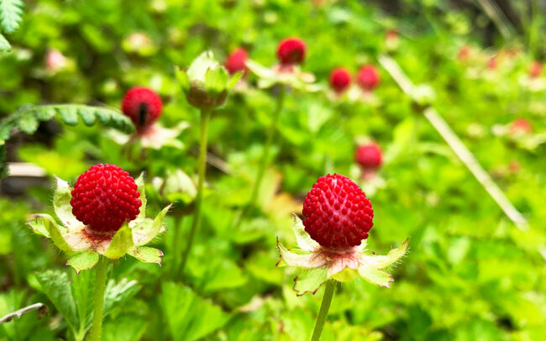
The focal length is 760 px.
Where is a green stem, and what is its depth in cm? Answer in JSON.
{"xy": [199, 182], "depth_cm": 14.6}
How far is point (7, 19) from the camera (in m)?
0.118
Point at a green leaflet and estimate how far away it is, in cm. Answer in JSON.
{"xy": [60, 295], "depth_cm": 12.5}
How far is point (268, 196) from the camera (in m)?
0.200
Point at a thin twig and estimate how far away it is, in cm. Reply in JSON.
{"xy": [457, 146], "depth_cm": 27.4}
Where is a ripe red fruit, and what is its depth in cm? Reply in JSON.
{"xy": [337, 212], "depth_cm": 12.0}
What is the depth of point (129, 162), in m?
0.172
